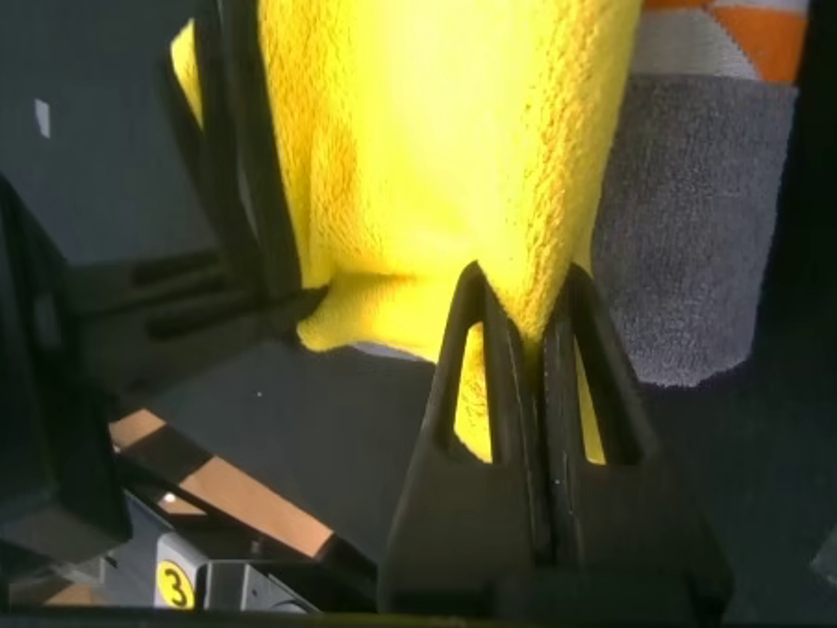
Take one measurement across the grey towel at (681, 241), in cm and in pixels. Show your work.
Real size ≈ 9.0 cm
Endpoints: (658, 382), (709, 77)
Apparent size = √((709 - 658)² + (382 - 77)²) = 309 px
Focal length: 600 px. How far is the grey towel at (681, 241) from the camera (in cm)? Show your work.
Depth = focal length · real size / apparent size = 600 · 9.0 / 309 = 17.5 cm
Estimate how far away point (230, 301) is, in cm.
19.1
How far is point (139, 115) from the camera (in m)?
0.37
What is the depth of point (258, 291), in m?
0.19
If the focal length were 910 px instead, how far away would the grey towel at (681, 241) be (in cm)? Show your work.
Depth = focal length · real size / apparent size = 910 · 9.0 / 309 = 26.5 cm
